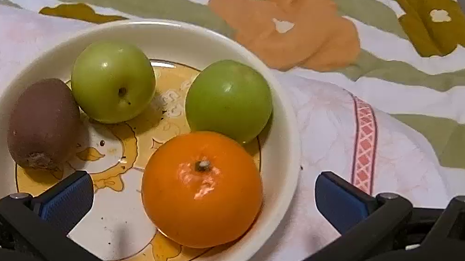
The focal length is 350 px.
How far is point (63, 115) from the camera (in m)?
0.193
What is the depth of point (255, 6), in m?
0.616
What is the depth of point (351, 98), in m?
0.266
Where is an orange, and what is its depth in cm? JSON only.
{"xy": [202, 191], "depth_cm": 15.1}
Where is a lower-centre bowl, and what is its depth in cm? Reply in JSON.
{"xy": [117, 229], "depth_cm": 18.2}
